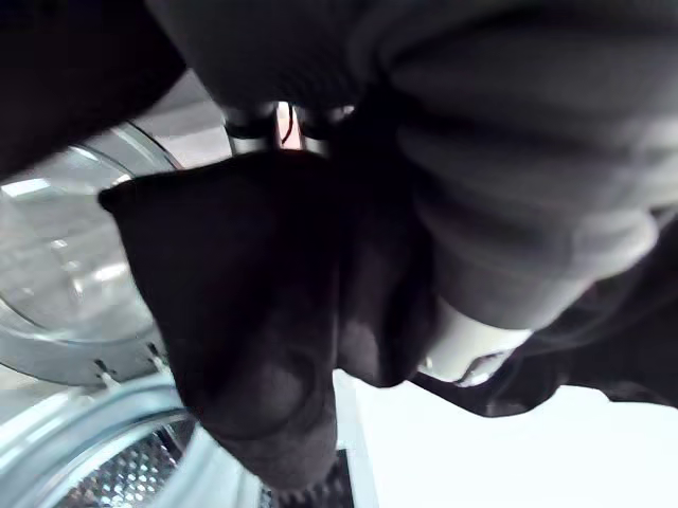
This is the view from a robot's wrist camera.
Camera distance of the drum at pixel (118, 466) (centimetres)? No need to be exact. -> 39
Find the depth of the surface at (107, 354). (Unit: centimetres) No need to be exact. -> 45
Determine the distance from the drum at pixel (118, 466) to the surface at (34, 464). (Unit: centimetres) No need to be exact. -> 10
